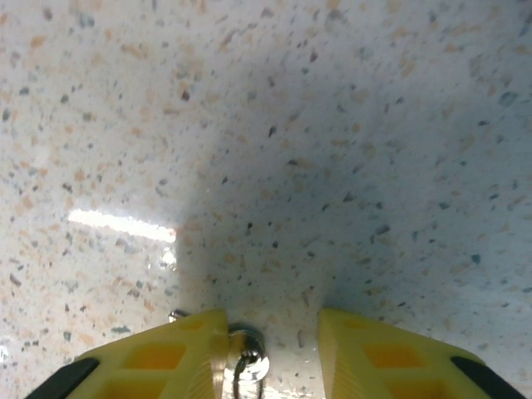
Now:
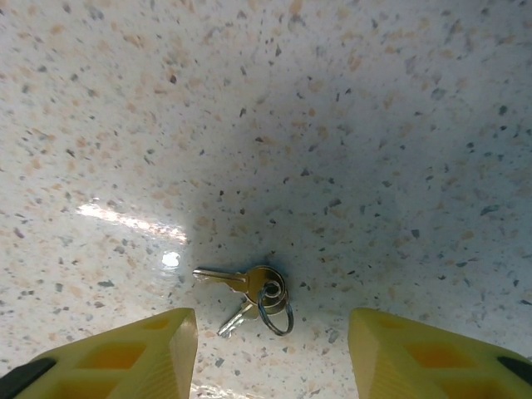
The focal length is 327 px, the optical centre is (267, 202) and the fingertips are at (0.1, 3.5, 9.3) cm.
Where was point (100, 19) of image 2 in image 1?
[90, 26]
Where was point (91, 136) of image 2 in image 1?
[90, 168]
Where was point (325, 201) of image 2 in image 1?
[372, 228]
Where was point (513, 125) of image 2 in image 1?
out of view
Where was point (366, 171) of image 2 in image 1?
[420, 193]
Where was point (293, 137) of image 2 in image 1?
[334, 158]
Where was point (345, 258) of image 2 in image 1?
[394, 290]
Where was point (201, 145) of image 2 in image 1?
[223, 171]
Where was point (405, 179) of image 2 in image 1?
[465, 199]
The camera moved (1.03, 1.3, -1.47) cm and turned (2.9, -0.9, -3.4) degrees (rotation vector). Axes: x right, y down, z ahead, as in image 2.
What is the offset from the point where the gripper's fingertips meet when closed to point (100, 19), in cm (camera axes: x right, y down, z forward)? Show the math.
Same point in image 1: (90, 26)
Lens distortion: small
Corrected for the turn = (90, 26) rotated by (-2.9, 0.9, 3.4) degrees = (111, 38)
Parallax in y = 38 - 19 = 19 px
Pixels from centre = 38 - 202 = -164 px
Depth = (focal length * move down - pixels from centre * move ahead) / parallax = (327 * 1.3 - (-164) * (-1.47)) / 19 = (425.1 - 241.08) / 19 = 184.02 / 19 = 9.7 cm
Right of the camera = (x - centre x) * depth / focal length = (100 - 267) * 9.7 / 327 = -5.0 cm
Down from the camera = (y - centre y) * depth / focal length = (19 - 202) * 9.7 / 327 = -5.4 cm
Offset = (right, down, depth) - fingertips = (-5.0, -5.4, 9.7) - (0.1, 3.5, 9.3) = (-5.1, -8.9, 0.4) cm
Between the fingers? no
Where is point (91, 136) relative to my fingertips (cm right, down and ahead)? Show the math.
Same point in image 1: (90, 168)
Lens distortion: small
Corrected for the turn = (90, 168) rotated by (-2.9, 0.9, 3.4) degrees = (99, 175)
Parallax in y = 175 - 136 = 39 px
Pixels from centre = 175 - 202 = -27 px
Depth = (focal length * move down - pixels from centre * move ahead) / parallax = (327 * 1.3 - (-27) * (-1.47)) / 39 = (425.1 - 39.69) / 39 = 385.41 / 39 = 9.9 cm
Right of the camera = (x - centre x) * depth / focal length = (91 - 267) * 9.9 / 327 = -5.3 cm
Down from the camera = (y - centre y) * depth / focal length = (136 - 202) * 9.9 / 327 = -2.0 cm
Offset = (right, down, depth) - fingertips = (-5.3, -2.0, 9.9) - (0.1, 3.5, 9.3) = (-5.4, -5.5, 0.6) cm
Between the fingers? no
